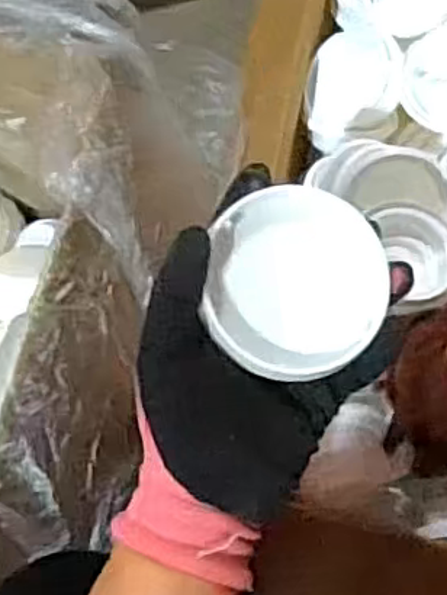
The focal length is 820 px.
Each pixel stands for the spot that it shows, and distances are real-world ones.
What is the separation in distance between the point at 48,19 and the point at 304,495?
0.44 metres

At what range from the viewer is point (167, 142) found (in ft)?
2.31

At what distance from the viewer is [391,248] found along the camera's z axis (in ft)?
1.95

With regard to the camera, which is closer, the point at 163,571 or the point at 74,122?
the point at 163,571

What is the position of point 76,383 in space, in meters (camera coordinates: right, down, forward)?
(-0.100, 0.059, 0.573)

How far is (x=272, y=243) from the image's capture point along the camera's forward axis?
0.39m

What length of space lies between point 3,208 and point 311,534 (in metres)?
0.51

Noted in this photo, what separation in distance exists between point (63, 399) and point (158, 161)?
22.8 centimetres

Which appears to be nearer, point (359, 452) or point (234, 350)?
point (234, 350)

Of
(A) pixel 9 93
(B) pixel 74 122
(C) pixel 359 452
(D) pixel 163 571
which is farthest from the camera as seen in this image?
(A) pixel 9 93

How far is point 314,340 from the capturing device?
0.38 m

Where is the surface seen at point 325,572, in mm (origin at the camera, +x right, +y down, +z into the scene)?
(80, 212, 635)

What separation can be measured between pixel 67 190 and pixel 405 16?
309 millimetres

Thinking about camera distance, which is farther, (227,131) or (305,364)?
(227,131)

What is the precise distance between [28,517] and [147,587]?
223 millimetres

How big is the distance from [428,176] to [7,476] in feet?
1.17

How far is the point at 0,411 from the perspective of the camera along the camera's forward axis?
0.56m

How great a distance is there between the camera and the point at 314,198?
0.39 metres

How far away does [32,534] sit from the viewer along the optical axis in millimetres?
541

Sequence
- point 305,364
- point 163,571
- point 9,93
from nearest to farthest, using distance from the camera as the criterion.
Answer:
point 163,571, point 305,364, point 9,93

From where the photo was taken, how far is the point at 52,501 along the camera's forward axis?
54.8 centimetres

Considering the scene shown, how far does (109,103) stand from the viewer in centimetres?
64.3

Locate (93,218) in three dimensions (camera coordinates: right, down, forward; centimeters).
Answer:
(-9.3, -5.7, 60.4)
